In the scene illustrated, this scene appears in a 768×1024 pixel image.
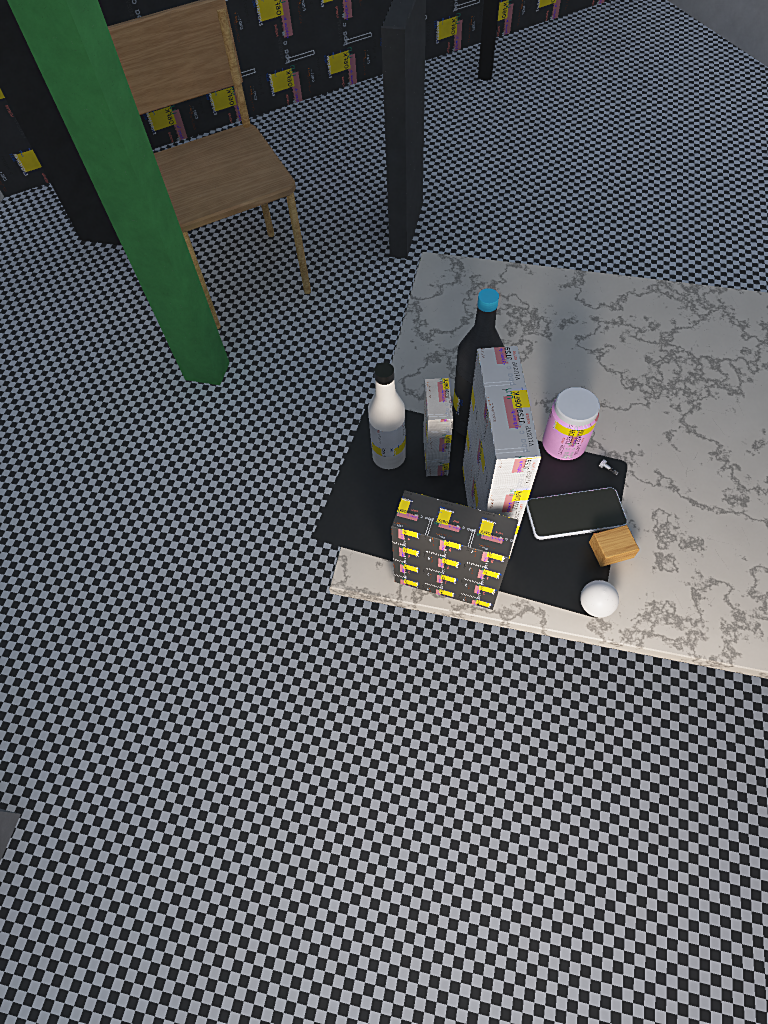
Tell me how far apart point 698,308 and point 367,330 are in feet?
4.457

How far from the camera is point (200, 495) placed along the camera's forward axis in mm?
2137

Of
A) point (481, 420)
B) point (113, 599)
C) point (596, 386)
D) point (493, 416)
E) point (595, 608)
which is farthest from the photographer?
point (113, 599)

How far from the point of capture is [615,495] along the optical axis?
1.113 meters

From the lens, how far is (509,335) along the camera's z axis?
1.308m

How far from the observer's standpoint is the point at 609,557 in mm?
1031

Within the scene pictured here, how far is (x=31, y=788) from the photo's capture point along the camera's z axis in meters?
1.724

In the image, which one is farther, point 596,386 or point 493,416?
point 596,386

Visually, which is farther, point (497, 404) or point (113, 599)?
point (113, 599)

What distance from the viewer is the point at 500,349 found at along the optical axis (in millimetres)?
889

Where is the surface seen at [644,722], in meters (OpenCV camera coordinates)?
(0.697, 0.563, 1.744)

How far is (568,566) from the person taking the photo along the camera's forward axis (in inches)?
41.84

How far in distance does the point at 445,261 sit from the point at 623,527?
2.365 feet

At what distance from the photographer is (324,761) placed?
5.669 ft

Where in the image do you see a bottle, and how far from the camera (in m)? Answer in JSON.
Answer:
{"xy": [387, 420], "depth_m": 1.041}

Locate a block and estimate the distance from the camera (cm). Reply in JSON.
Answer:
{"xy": [614, 545], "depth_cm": 104.0}

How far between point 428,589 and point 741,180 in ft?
8.990

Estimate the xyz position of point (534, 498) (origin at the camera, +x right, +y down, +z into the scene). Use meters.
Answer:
(0.258, -0.023, 1.116)

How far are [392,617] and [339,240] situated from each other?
5.412 feet
